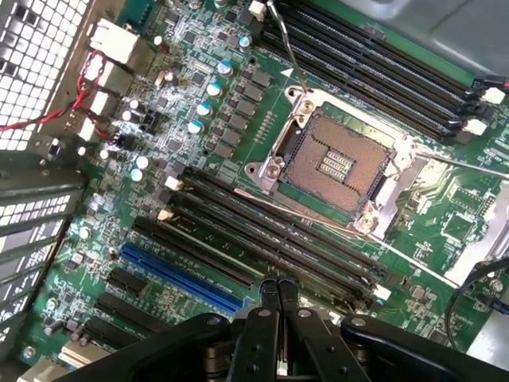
The photo places the point at (181, 287) at a depth of 209 mm.
The point at (260, 122) sits 205 mm from the camera.
Seen from the camera, the open processor socket at (334, 163) lies at a depth of 205 mm.
The distance between the lens and the point at (414, 318) is 212 mm.
Between the point at (17, 65) and the point at (507, 111), the lens is nearest to the point at (17, 65).
Measured in 3D, the distance from the open processor socket at (334, 163) to the point at (414, 318) is 120 mm.
The camera is separated from the point at (27, 108) by 160 mm.
Measured point to point, the point at (17, 65) and the point at (260, 122) are 130 mm apart.
